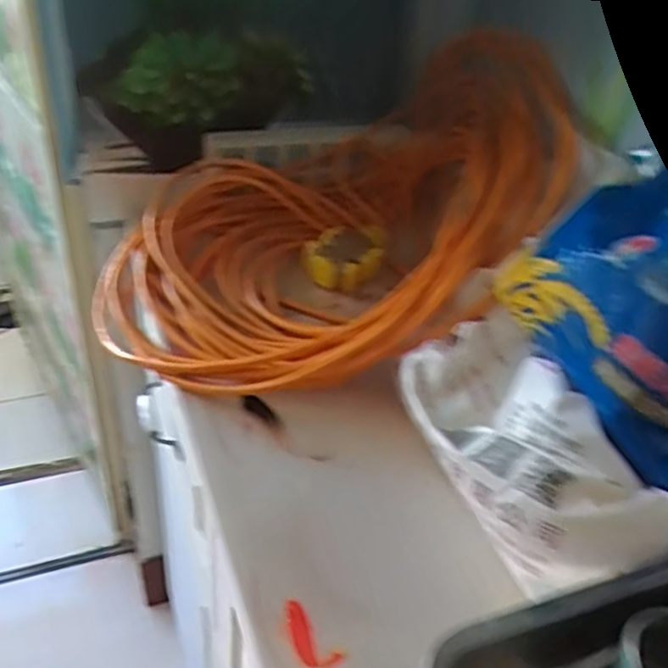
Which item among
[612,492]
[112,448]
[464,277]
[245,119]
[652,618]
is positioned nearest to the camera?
[652,618]

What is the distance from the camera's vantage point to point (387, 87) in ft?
2.610

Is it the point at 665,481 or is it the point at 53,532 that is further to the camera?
the point at 53,532

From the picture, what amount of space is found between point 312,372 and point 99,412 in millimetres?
959

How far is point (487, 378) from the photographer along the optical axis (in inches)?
20.81

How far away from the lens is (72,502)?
5.171 ft

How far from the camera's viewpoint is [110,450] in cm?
140.8

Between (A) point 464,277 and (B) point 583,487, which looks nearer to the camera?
(B) point 583,487

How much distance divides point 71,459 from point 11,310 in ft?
2.142

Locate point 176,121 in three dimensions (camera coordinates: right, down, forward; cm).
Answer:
(-17.4, -23.5, 73.4)

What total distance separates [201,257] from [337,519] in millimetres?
341

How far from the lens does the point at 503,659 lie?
1.215 feet

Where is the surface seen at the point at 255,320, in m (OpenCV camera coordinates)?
(-0.075, -0.013, 0.633)

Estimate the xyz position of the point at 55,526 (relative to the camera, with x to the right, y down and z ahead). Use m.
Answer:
(-0.633, 0.438, 1.508)

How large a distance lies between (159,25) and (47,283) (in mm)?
816

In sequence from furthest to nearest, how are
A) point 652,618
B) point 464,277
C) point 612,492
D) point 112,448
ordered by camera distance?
point 112,448
point 464,277
point 612,492
point 652,618

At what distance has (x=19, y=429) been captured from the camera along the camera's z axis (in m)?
1.723

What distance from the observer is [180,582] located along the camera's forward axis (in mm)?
1310

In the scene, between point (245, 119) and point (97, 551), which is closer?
point (245, 119)

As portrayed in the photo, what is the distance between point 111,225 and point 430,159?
0.403m

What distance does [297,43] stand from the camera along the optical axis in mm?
707

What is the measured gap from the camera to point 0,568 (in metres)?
1.438

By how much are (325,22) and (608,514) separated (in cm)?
56.3
